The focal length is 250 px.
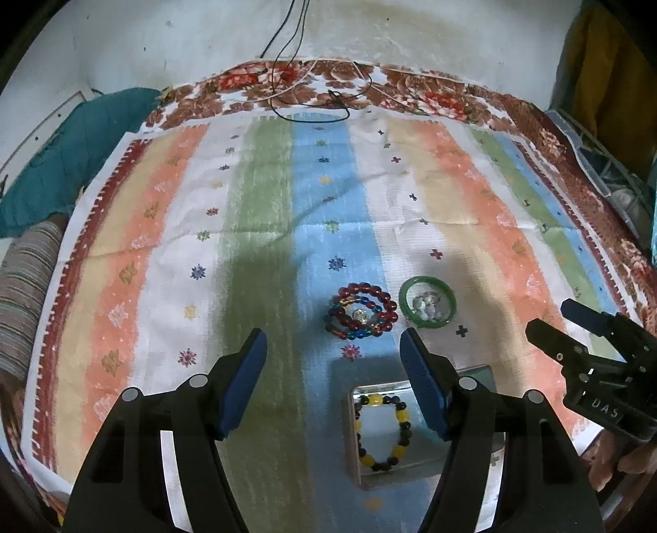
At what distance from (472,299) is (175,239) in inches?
17.08

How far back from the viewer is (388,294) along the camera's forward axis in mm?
302

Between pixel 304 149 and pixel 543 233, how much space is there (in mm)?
532

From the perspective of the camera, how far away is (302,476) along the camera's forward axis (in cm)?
18.3

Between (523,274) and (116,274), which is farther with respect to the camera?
(523,274)

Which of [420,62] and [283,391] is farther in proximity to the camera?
[420,62]

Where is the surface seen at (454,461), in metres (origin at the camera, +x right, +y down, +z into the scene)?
(0.031, 0.048, 0.044)

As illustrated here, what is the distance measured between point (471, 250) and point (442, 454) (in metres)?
0.288

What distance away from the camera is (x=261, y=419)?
0.213 metres

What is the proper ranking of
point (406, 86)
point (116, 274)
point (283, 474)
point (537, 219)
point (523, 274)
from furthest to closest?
point (406, 86)
point (537, 219)
point (523, 274)
point (116, 274)
point (283, 474)

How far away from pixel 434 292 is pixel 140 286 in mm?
401

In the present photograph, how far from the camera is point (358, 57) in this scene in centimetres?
64.6

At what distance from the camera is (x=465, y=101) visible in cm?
65.0

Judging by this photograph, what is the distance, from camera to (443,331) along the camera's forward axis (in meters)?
0.279

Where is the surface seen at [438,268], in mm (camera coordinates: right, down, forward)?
(145, -3, 326)

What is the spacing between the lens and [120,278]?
0.282 m

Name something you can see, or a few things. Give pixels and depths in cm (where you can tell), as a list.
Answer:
- white wall (410, 32)
- big striped cloth (262, 230): 34.5 cm

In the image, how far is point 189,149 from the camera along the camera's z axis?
17.85 inches
